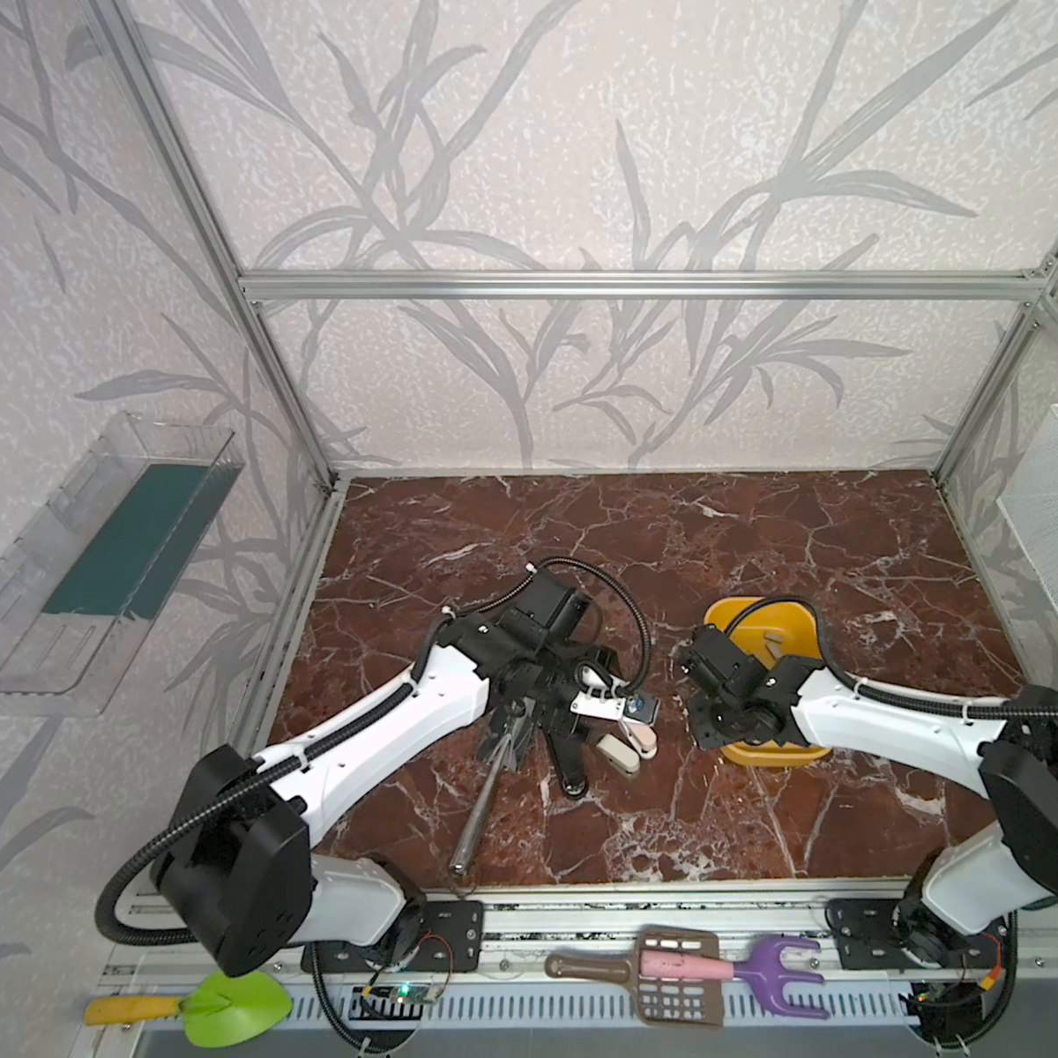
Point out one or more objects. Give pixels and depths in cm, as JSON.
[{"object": "small circuit board", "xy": [385, 1000], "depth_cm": 74.1}, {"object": "purple plastic fork tool", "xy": [770, 974], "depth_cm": 71.4}, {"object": "pink handle tool", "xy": [651, 963], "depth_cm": 70.7}]
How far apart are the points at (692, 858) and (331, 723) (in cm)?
52.8
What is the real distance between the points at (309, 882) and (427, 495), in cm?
82.8
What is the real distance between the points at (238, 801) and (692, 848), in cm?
58.2
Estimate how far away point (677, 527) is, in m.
1.163
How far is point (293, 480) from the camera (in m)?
1.174
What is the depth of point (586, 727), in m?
0.742
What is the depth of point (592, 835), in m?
0.831
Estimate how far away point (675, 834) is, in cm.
83.0
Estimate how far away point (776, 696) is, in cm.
62.7
